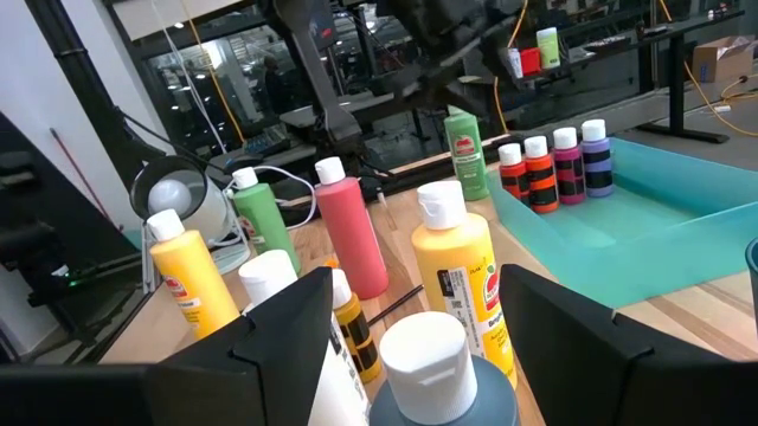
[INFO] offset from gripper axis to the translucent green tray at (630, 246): Right 7.0in, down 2.8in.
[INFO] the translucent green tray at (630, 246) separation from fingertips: 10.1in.
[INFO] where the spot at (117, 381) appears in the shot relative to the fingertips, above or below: Below.
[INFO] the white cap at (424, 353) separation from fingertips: 1.2in.
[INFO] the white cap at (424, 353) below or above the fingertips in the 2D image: Below.
